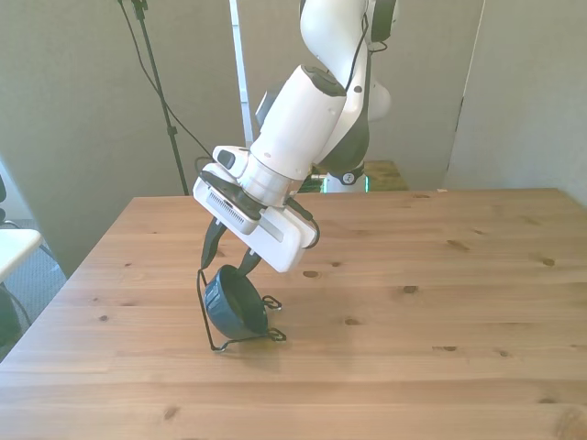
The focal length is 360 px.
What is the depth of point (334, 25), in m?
0.60
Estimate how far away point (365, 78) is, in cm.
60.3
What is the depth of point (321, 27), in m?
0.61
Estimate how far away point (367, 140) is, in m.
0.55
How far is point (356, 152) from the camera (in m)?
0.54
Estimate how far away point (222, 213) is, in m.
0.54
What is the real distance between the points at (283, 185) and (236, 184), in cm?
8.1
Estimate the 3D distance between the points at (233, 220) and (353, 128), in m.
0.23
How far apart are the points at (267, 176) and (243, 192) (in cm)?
5.5
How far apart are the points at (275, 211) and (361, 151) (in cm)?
16.6
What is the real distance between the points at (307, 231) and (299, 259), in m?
0.05
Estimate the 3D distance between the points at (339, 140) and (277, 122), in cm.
12.4
